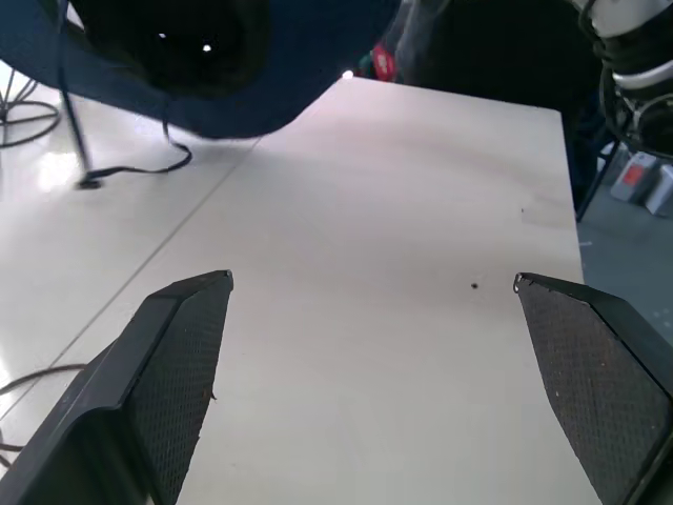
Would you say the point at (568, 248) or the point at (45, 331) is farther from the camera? That would be the point at (568, 248).
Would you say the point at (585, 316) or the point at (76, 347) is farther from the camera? That would be the point at (76, 347).
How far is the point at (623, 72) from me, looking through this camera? Estimated at 0.313 metres.
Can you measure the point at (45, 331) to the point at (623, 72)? Best guess: 0.478 metres.
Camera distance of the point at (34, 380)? 0.276 metres from the camera.
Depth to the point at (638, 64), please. The camera is 0.302 metres from the point at (638, 64).
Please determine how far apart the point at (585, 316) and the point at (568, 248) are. Roughly 0.379 metres in a straight line.
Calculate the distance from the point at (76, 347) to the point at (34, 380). roughly 0.031 metres
